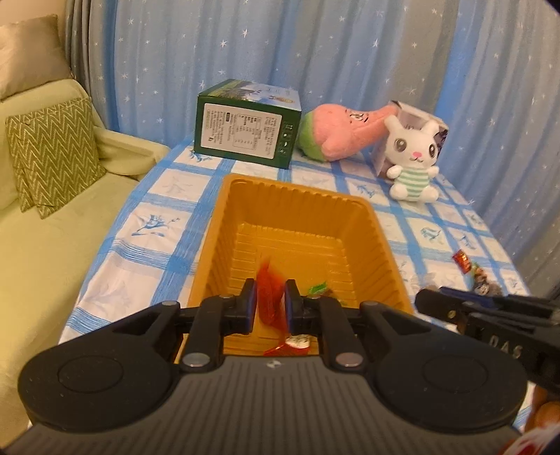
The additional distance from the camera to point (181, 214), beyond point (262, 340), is 130 millimeters.
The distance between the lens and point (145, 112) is 993 millimeters.
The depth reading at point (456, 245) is 436 millimeters.
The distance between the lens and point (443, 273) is 372 millimeters.
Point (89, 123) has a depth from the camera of 828 millimeters.
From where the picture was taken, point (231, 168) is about 494 millimeters away.
